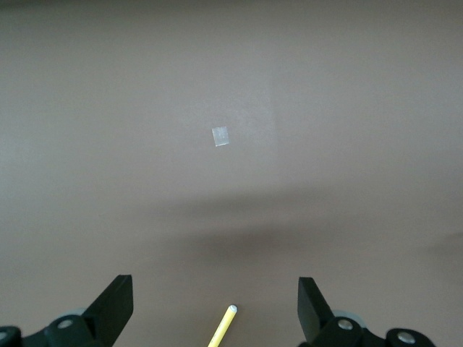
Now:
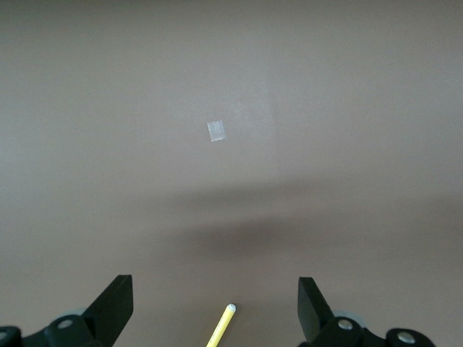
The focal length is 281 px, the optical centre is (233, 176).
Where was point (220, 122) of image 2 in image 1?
[224, 128]
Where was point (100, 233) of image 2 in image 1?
[106, 233]
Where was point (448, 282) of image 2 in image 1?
[446, 287]
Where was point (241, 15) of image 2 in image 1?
[246, 27]
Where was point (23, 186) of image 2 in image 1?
[33, 187]
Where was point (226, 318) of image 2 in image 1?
[228, 319]
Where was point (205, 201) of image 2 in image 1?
[209, 204]
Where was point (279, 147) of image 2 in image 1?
[281, 152]
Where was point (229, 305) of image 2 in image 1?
[231, 306]
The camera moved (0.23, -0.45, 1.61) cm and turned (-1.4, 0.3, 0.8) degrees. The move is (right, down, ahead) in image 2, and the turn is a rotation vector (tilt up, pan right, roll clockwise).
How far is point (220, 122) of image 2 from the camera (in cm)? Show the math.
Same point in image 1: (224, 128)
Lens distortion: small
With the camera's turn undone = (224, 128) rotated by (1.4, -0.3, -0.8) degrees = (222, 121)
Shift in x = 222 − 220 = 2 px, too small to triangulate
Estimated depth ≈ 44.7 cm
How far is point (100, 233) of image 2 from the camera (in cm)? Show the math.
Same point in image 1: (106, 233)
Lens distortion: small
With the camera's turn undone = (106, 233) rotated by (1.4, -0.3, -0.8) degrees = (106, 228)
Shift in x = 106 − 100 = 6 px, too small to triangulate
Estimated depth ≈ 47.7 cm
